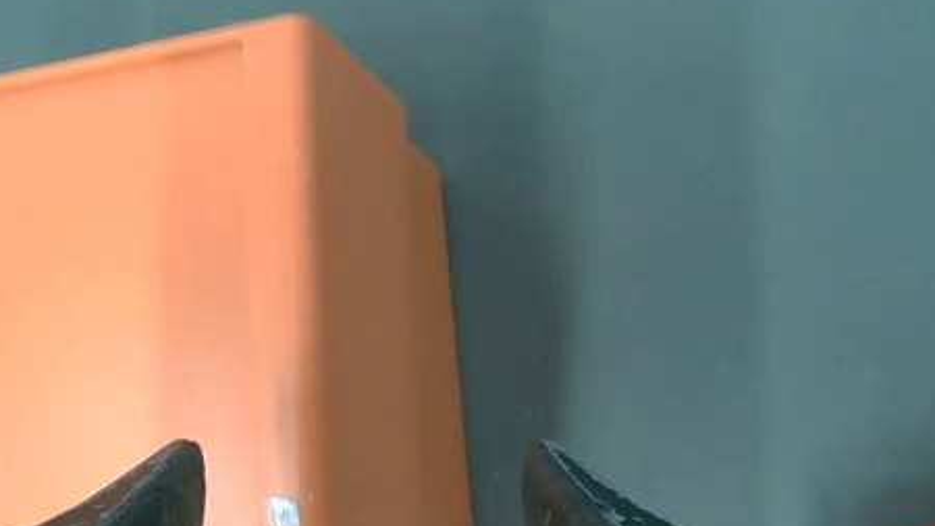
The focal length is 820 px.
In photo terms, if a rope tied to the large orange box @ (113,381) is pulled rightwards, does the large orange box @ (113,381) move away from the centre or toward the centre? toward the centre
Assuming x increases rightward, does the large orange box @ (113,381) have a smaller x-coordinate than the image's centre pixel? yes
